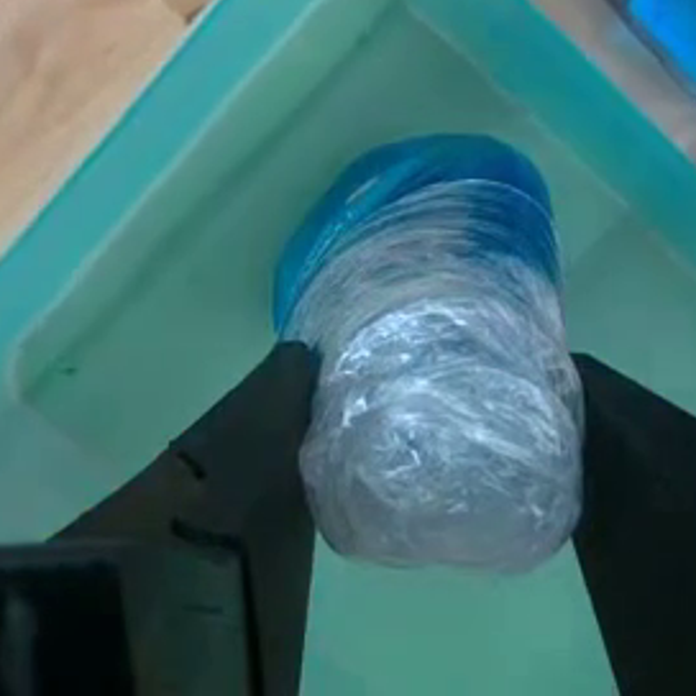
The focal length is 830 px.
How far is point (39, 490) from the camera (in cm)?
25.5
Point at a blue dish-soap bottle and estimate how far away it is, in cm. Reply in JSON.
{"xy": [431, 377], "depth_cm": 8.8}
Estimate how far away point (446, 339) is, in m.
0.092
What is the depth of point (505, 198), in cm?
13.3
